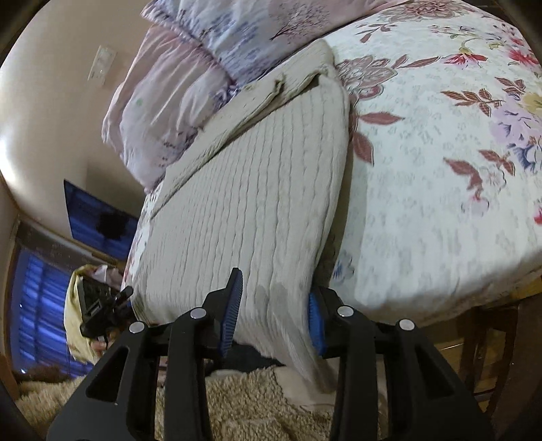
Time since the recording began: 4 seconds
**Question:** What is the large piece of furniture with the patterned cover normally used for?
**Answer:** It is normally used for sleeping or resting on.

**Question:** how far the point at (335, 287) from the white floral sheet near (440, 190)
[cm] Return JSON.
**Answer:** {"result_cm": 8.6}

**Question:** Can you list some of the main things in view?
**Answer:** A bed, floral bedding, a grey blanket, and black gripper parts

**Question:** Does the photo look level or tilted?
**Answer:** Strongly tilted, with a wide-angle look

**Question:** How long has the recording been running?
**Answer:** 4 seconds

